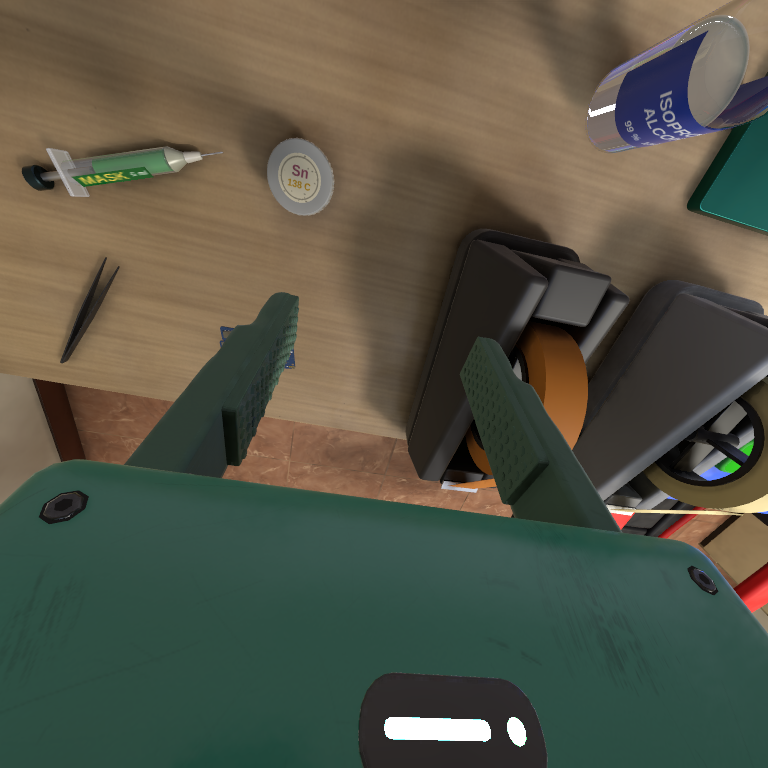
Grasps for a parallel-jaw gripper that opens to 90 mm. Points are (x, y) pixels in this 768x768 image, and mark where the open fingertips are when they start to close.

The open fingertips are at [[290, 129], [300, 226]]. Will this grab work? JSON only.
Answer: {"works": true}

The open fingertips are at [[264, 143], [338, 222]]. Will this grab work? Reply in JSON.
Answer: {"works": true}

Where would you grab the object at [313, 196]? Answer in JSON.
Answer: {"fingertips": [[298, 229], [316, 126]]}

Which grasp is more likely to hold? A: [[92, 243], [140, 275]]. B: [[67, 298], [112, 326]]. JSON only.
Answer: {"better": "B", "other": "off_balance"}

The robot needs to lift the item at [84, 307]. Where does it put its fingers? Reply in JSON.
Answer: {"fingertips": [[69, 303], [107, 327]]}

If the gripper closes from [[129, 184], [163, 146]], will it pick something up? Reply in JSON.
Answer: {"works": false, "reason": "too_narrow"}

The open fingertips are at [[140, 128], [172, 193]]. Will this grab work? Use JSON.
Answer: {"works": true}

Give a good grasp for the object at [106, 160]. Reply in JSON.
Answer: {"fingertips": [[131, 131], [159, 197]]}

